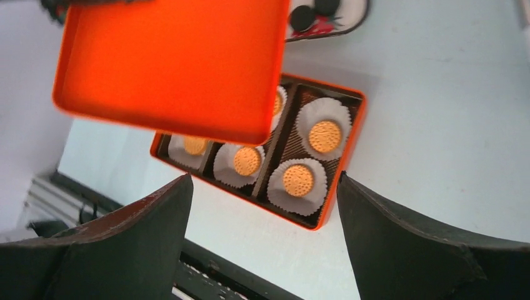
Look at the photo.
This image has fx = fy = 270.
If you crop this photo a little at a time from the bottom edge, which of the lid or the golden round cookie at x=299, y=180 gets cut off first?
the golden round cookie
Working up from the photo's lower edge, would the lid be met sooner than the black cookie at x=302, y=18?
yes
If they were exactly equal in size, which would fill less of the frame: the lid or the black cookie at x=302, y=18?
the black cookie
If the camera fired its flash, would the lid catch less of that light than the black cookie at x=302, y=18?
no
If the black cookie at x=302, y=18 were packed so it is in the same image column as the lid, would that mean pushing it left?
yes
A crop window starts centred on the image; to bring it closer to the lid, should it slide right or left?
left
